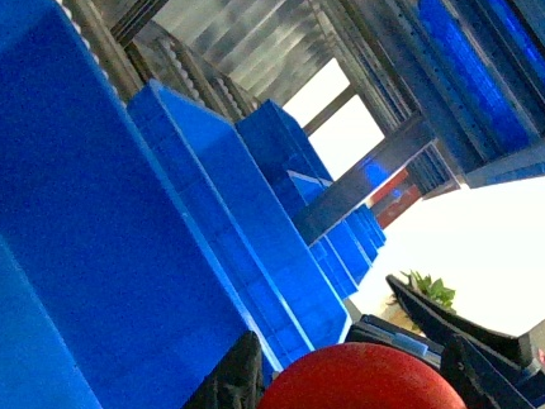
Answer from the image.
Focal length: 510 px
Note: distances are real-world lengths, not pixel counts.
how far apart the spot at (x=352, y=350) and the spot at (x=209, y=253)
35.7 cm.
Estimate the camera's range to the spot at (x=298, y=389).
7.8 cm.
Could you estimate how far the spot at (x=265, y=312) is from the camera?
60.8 cm.
Please tell me the depth of the spot at (x=162, y=182) as seen from the camera.
43.5 cm.
